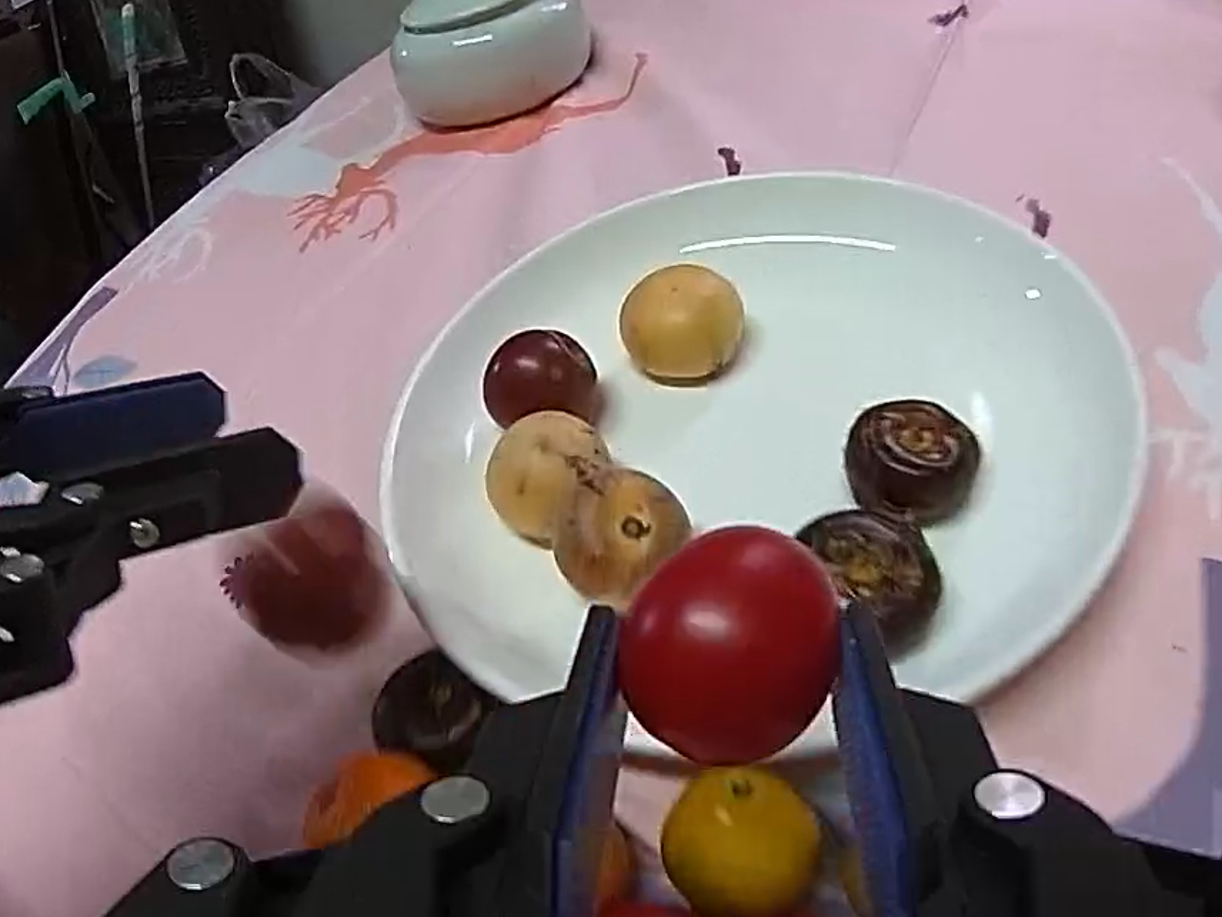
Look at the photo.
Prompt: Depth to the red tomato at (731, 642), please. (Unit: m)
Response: Depth: 0.105 m.

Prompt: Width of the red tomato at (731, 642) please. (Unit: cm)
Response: About 2.8 cm.

